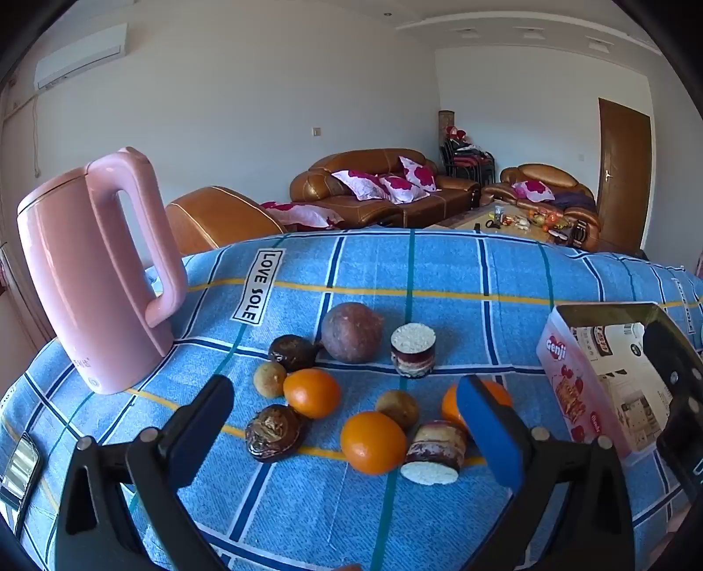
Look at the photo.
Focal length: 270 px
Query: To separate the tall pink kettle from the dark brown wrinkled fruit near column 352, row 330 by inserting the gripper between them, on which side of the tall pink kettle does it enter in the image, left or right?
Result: right
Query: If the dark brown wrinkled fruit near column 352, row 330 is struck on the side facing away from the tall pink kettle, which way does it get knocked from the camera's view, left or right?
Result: left
